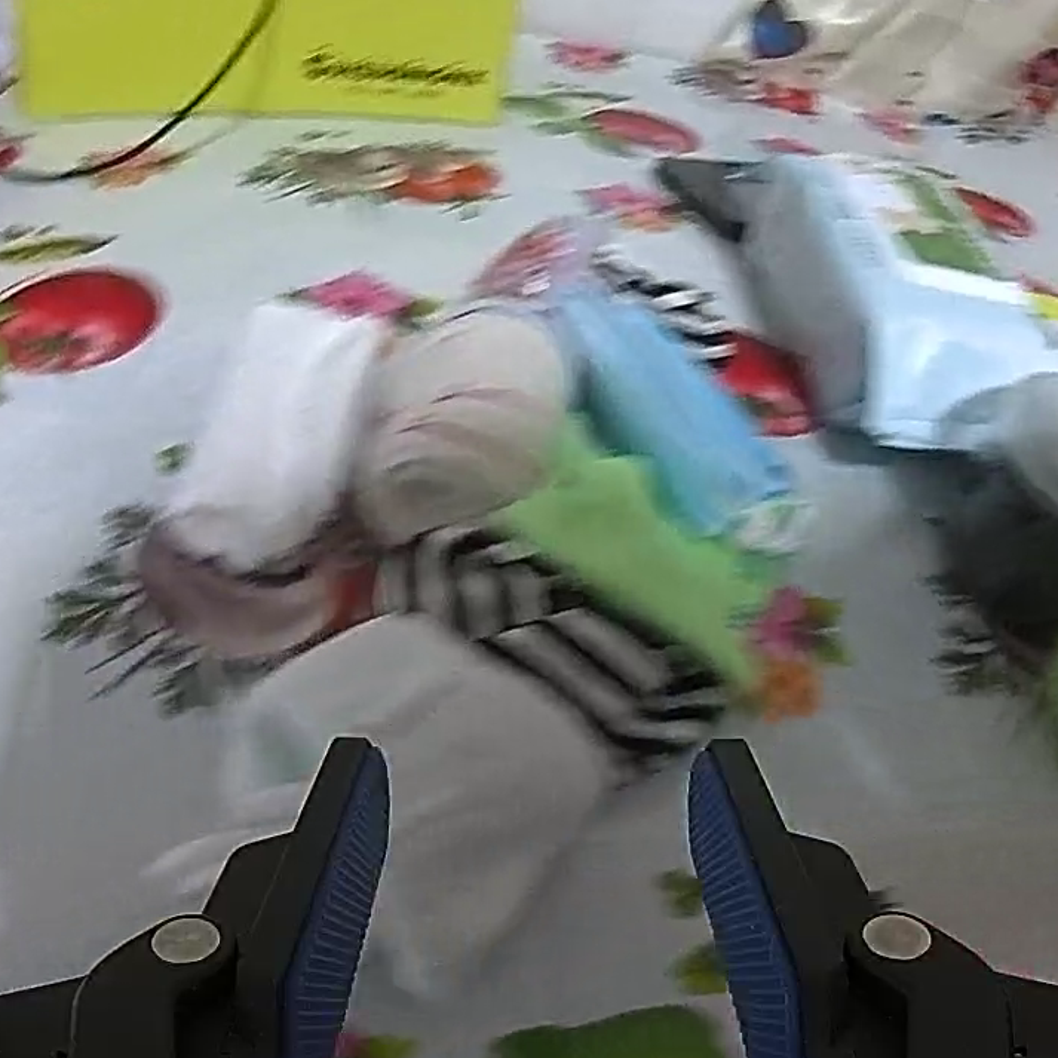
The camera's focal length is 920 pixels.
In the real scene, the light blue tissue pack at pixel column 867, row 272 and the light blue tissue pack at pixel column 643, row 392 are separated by 9.8 centimeters, point to point.
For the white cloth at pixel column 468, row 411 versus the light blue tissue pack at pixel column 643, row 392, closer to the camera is the white cloth.
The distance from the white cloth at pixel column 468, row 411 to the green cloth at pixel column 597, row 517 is 4.0 centimeters.
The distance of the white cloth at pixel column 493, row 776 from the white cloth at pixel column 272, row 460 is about 11.3 centimeters.
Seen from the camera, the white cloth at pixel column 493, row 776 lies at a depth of 15.3 centimeters.
